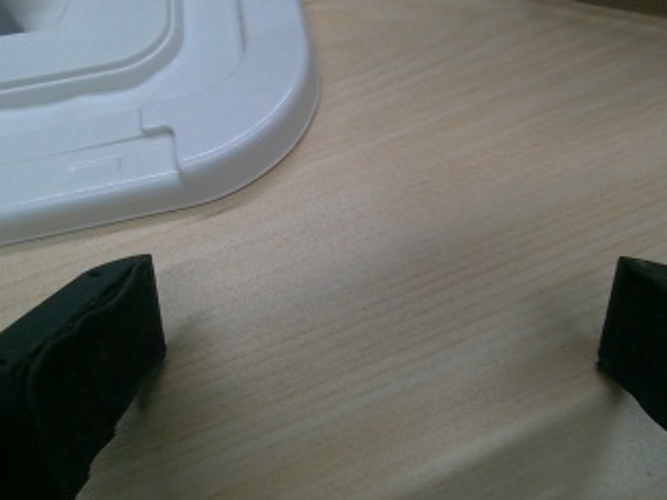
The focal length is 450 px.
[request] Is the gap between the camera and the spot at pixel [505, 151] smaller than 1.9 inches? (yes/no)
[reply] No
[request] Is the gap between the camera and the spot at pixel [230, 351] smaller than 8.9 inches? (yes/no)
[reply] Yes
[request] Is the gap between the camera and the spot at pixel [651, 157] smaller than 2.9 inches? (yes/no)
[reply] No
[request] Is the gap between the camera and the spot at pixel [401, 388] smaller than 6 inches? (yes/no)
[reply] Yes
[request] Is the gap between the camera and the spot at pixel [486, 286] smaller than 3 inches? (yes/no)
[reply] No
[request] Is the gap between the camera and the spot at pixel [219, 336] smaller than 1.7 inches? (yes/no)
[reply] No
